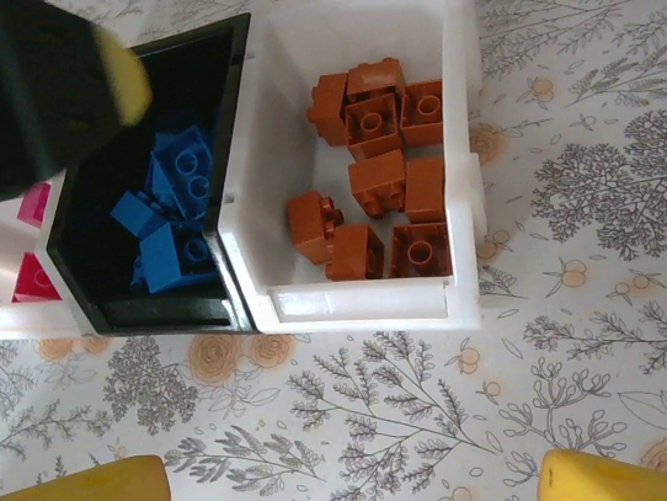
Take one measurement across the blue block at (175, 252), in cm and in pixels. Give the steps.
Real span ≈ 3.6 cm
Edge pixels: (170, 223), (182, 286)
Apparent span = √((182 - 170)² + (286 - 223)²) = 64 px
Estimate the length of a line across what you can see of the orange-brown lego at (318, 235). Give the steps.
Real span ≈ 4.2 cm
Edge pixels: (311, 191), (323, 263)
Apparent span = √((323 - 311)² + (263 - 191)²) = 73 px
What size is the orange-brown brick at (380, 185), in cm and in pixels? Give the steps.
Real span ≈ 3.2 cm
Edge pixels: (372, 157), (389, 211)
Apparent span = √((389 - 372)² + (211 - 157)²) = 57 px
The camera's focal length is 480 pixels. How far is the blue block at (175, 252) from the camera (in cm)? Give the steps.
Depth = focal length × real span / apparent span = 480 × 3.6 / 64 = 27.0 cm
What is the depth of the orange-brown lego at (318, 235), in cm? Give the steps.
Depth = focal length × real span / apparent span = 480 × 4.2 / 73 = 27.6 cm
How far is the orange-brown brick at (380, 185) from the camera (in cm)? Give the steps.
Depth = focal length × real span / apparent span = 480 × 3.2 / 57 = 26.9 cm
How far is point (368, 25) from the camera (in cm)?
26.9
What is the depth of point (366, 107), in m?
0.29
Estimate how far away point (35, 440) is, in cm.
34.5
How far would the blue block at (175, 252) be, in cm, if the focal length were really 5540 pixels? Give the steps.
Depth = focal length × real span / apparent span = 5540 × 3.6 / 64 = 311.6 cm
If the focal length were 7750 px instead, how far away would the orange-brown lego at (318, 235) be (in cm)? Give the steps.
Depth = focal length × real span / apparent span = 7750 × 4.2 / 73 = 445.9 cm
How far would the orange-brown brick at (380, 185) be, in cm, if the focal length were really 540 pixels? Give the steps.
Depth = focal length × real span / apparent span = 540 × 3.2 / 57 = 30.3 cm
